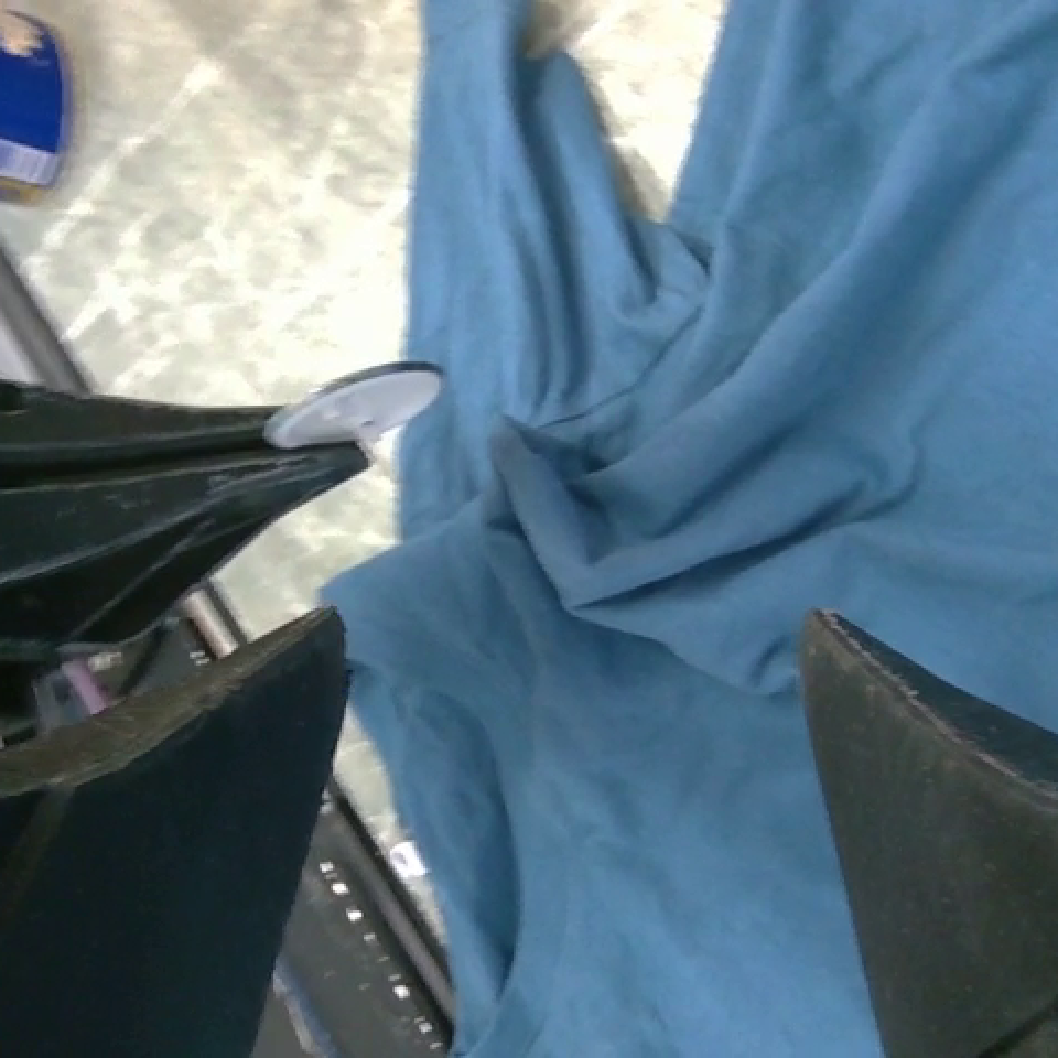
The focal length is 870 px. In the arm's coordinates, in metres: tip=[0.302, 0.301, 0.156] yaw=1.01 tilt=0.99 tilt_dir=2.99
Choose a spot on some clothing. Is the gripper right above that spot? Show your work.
Clothing: pixel (933, 375)
Going straight down, the gripper lands at: (786, 591)
Offset right in the image ≈ 0.034 m
Offset up in the image ≈ 0.061 m
Image right, in the arm's axes = (cos(yaw), sin(yaw)) = (cos(1.01), sin(1.01)) = (0.532, 0.847)
Image up, in the arm's axes = (-sin(yaw), cos(yaw)) = (-0.847, 0.532)
Move = offset right * image right + offset up * image up = 0.034 * (0.532, 0.847) + 0.061 * (-0.847, 0.532) = (-0.034, 0.061) m
Target = tip + move = (0.302, 0.301) + (-0.034, 0.061) = (0.268, 0.362) m
Length of the move = sqrt((-0.034)^2 + 0.061^2) = 0.070 m
Lined up (within 0.02 m)? 0.070 >= 0.02, so no
